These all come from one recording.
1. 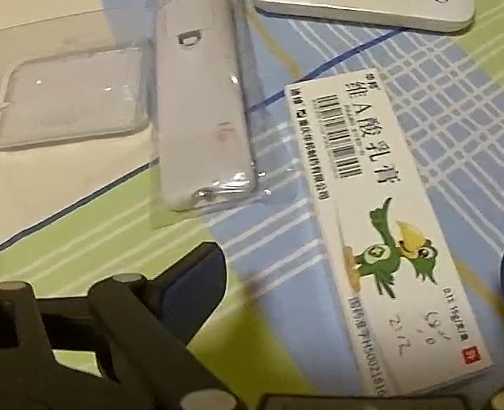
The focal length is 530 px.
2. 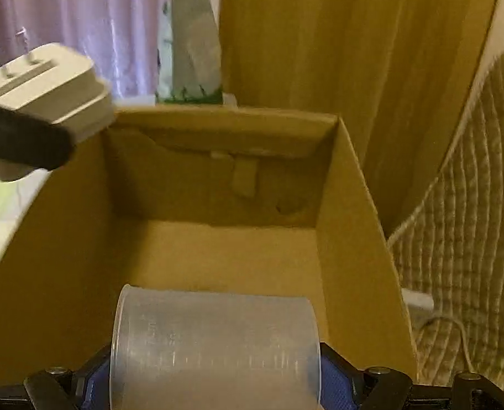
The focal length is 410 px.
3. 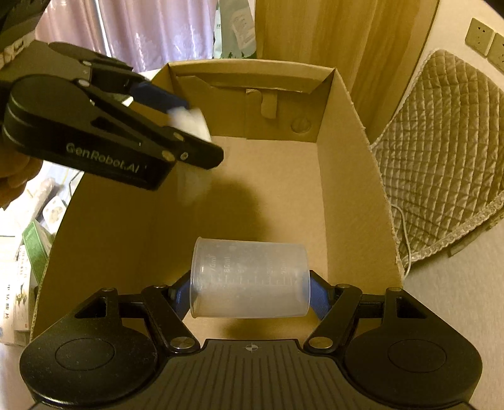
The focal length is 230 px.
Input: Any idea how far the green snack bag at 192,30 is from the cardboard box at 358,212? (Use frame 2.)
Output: around 27.4 centimetres
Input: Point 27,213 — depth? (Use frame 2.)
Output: around 22.1 centimetres
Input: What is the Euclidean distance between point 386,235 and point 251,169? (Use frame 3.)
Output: around 21.6 centimetres
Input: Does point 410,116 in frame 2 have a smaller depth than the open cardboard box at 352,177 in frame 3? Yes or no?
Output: no
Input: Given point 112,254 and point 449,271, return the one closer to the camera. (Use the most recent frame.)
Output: point 112,254
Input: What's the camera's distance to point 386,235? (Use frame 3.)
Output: around 12.5 centimetres
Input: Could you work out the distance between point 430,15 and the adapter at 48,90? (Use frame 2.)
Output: around 68.4 centimetres
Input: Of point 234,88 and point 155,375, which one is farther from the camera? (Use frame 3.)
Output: point 234,88
